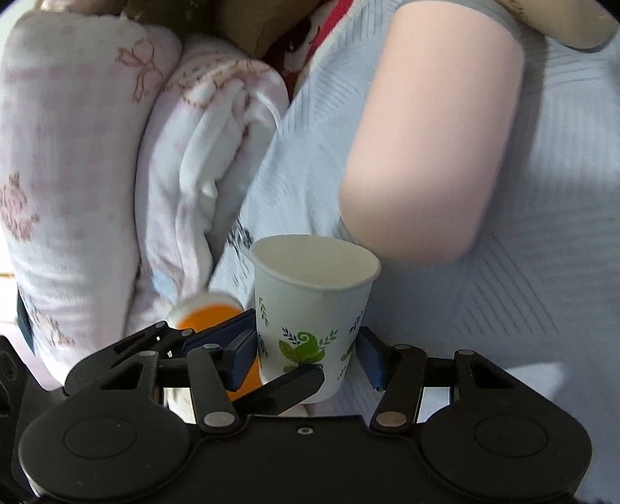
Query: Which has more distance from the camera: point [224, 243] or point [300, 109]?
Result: point [224, 243]
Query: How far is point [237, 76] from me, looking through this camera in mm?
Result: 221
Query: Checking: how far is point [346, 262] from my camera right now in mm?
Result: 117
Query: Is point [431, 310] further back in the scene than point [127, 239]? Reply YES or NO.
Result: NO
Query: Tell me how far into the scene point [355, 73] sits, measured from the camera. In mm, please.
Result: 185
